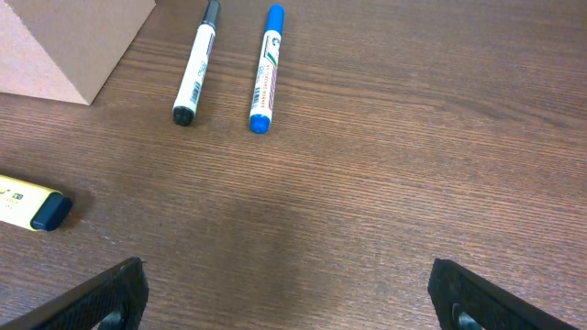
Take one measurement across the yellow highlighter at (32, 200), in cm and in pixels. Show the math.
Physical span ≈ 2.6 cm
Edge pixels: (26, 227), (37, 185)
Apparent span = sqrt((37 - 26)^2 + (227 - 185)^2) = 43 px
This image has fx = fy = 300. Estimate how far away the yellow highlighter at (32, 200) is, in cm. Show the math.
Depth = focal length * physical span / apparent span = 300 * 2.6 / 43 = 18.1 cm
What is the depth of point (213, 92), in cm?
24.1
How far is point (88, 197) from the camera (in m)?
0.194
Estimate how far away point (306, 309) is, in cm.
16.6
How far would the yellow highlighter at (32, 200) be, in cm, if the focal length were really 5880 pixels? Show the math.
Depth = focal length * physical span / apparent span = 5880 * 2.6 / 43 = 355.5 cm
